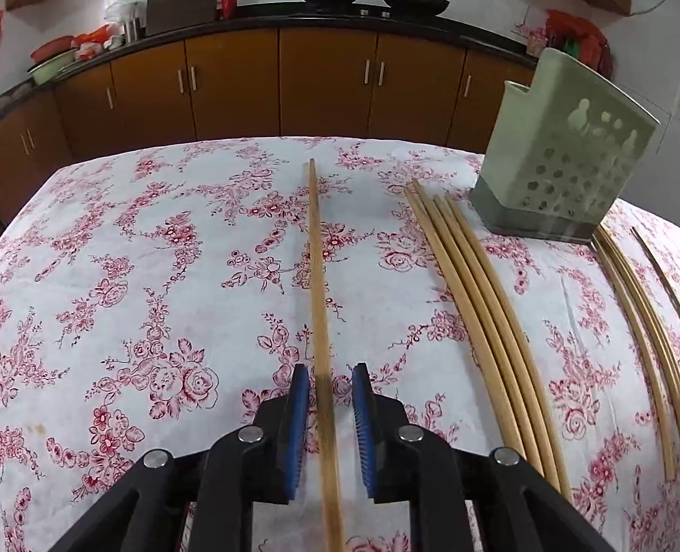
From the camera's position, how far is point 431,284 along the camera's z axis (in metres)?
0.169

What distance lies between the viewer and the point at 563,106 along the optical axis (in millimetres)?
131

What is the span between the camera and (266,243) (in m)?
0.181

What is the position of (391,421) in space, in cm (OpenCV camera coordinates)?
(1.5, 4.2, 8.3)

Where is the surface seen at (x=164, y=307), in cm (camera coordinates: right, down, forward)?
(-9.1, 1.5, 14.4)

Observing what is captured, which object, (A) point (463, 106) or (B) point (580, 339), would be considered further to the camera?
(A) point (463, 106)

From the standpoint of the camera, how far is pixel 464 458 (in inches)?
2.80

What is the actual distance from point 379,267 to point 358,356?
0.057m

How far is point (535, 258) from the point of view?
197mm

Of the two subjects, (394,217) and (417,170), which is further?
(417,170)

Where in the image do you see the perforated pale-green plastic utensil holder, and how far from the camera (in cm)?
(565, 169), 16.8 cm

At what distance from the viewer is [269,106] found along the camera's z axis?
44.60 inches

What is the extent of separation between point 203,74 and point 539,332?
1351 mm

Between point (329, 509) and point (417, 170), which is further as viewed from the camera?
point (417, 170)

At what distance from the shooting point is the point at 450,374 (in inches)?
5.21

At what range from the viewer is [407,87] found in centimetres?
110.3

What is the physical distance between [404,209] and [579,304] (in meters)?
0.143

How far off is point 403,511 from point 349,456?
31 millimetres
